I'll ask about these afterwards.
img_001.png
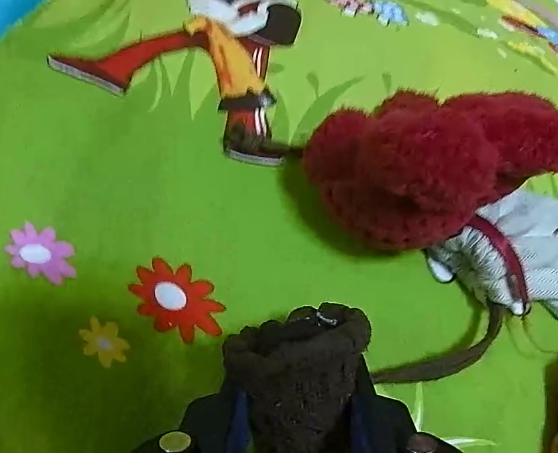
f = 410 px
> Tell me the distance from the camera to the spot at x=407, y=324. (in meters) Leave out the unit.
0.155
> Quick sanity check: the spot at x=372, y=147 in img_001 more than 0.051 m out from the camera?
yes
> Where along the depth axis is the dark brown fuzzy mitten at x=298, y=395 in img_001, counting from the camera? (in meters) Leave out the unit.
0.101
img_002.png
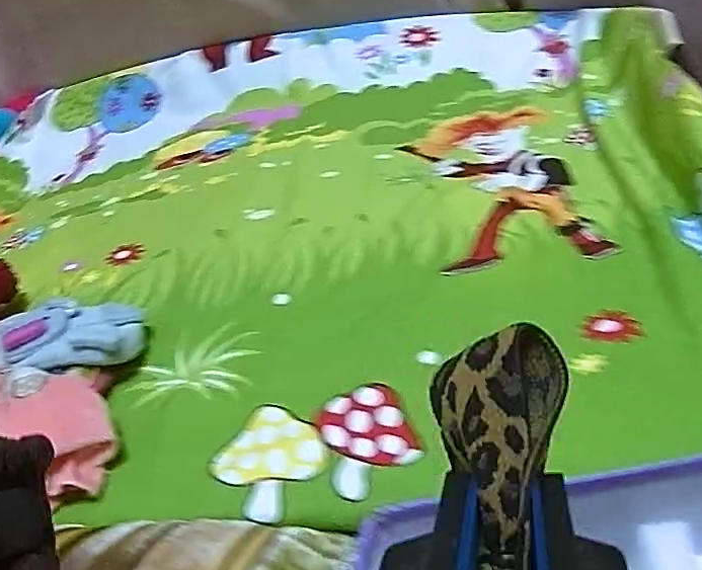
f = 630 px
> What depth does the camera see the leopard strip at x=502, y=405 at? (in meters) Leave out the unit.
0.129
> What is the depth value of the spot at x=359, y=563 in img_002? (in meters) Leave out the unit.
0.250
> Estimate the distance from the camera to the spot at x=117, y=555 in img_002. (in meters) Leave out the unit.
0.231
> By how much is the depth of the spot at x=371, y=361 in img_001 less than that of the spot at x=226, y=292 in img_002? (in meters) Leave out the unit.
0.297
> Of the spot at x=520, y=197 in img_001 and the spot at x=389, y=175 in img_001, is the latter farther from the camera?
no
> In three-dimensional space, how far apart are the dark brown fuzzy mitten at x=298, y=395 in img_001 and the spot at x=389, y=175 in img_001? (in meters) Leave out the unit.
0.067
